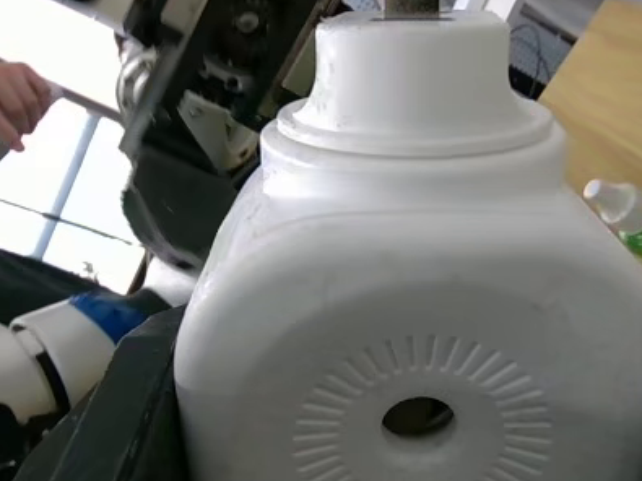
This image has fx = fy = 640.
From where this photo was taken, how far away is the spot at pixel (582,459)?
2.8in
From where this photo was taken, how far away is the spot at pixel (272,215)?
2.8in
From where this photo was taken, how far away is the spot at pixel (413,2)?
2.9in
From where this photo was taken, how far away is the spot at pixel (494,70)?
2.7in
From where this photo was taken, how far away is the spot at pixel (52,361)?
11.8in
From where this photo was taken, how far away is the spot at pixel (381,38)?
2.6in
